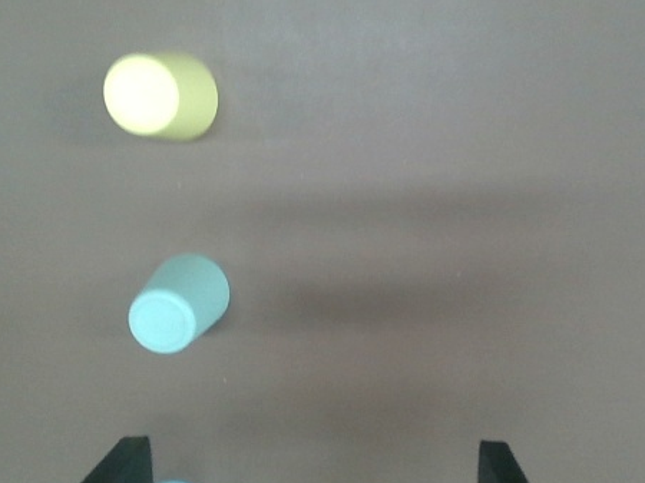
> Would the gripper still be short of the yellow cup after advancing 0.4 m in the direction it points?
no
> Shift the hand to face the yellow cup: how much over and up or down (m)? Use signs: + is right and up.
-0.131, 0.146
